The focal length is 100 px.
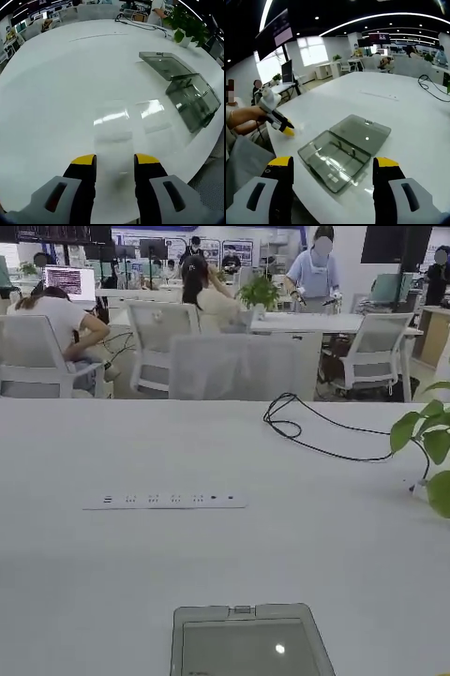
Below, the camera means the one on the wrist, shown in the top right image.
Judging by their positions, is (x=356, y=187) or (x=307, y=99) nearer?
(x=356, y=187)

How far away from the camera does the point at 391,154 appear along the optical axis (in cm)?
22.7

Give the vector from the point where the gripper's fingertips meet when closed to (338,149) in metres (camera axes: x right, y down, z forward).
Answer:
(0.004, 0.049, 0.158)

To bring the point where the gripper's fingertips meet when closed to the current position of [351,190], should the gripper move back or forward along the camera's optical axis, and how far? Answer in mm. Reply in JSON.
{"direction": "forward", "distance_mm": 47}

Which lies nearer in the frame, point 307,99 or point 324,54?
point 307,99

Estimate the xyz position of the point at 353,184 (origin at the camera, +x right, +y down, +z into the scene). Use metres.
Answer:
(0.038, 0.168, 0.184)

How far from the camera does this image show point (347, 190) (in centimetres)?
17.3

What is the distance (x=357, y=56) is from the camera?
3790 millimetres

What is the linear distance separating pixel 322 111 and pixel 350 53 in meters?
6.68

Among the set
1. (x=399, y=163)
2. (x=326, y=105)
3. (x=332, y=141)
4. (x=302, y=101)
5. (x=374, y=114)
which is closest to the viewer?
(x=399, y=163)

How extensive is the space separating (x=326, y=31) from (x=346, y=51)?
6.268ft

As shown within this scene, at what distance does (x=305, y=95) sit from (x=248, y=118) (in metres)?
0.57

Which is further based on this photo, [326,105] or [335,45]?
[335,45]

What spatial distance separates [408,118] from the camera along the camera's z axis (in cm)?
32.1

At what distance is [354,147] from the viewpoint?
0.24 m

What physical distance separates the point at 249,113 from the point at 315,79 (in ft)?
16.71

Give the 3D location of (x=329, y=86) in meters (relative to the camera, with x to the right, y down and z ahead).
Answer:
(-0.079, -0.221, 0.851)

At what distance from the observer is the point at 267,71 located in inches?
131.14

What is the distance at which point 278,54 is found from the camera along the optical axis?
3.40m

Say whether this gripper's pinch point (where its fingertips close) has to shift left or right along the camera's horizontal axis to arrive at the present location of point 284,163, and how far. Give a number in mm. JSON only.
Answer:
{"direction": "left", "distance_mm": 48}

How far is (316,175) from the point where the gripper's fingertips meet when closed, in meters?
0.10

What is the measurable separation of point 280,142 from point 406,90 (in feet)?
2.54

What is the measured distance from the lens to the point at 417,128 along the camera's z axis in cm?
26.6

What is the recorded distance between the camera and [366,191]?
16.1 centimetres

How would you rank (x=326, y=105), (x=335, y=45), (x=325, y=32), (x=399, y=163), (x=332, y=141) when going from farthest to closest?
(x=335, y=45) → (x=325, y=32) → (x=326, y=105) → (x=332, y=141) → (x=399, y=163)

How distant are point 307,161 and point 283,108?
54.0 cm

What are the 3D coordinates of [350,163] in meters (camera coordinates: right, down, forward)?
(0.034, 0.136, 0.234)
